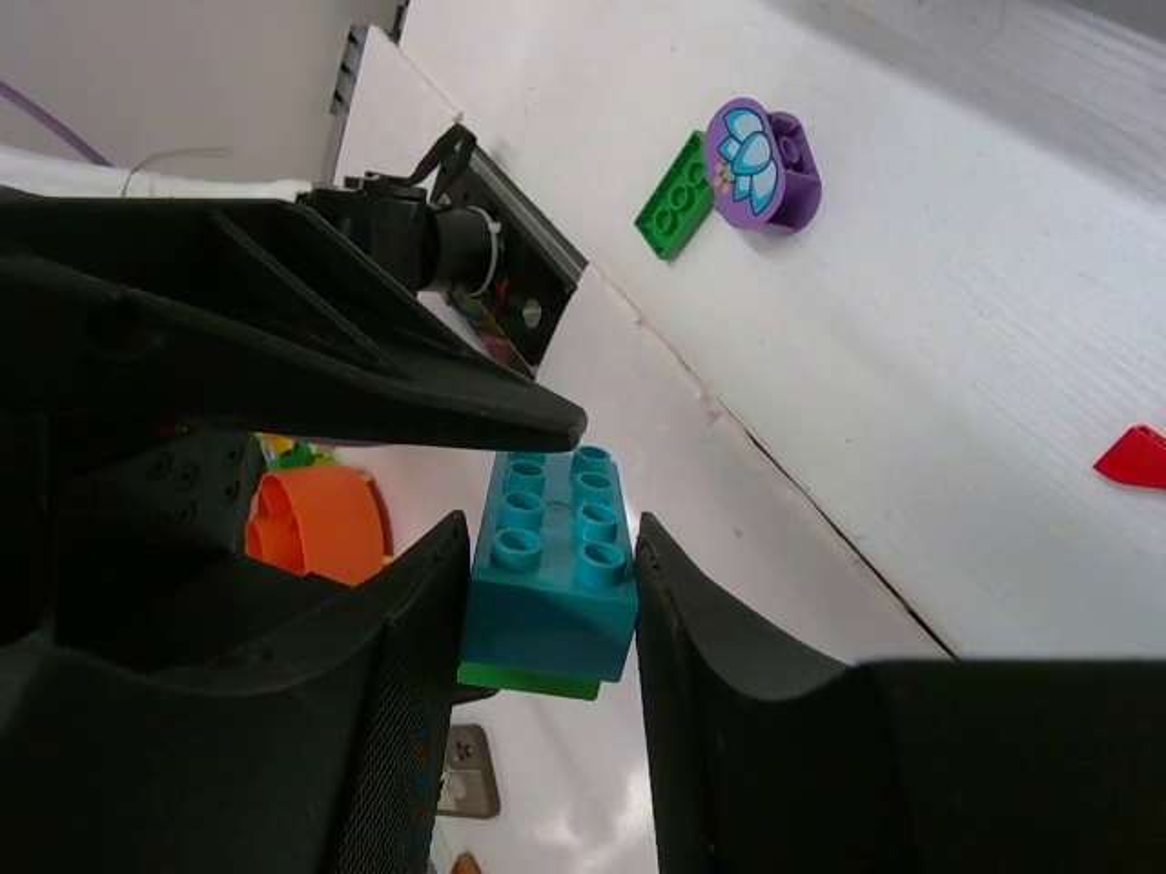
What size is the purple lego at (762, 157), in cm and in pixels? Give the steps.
Physical size ≈ 5.4 cm
Endpoints: (762, 108), (762, 226)
Size in pixels = 226 - 108 = 118 px
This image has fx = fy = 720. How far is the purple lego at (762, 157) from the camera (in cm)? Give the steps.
Depth = focal length × physical size / size in pixels = 720 × 5.4 / 118 = 32.9 cm
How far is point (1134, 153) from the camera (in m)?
0.250
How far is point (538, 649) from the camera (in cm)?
12.7
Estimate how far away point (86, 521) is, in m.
0.135
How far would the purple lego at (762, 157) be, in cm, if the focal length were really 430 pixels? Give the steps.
Depth = focal length × physical size / size in pixels = 430 × 5.4 / 118 = 19.7 cm
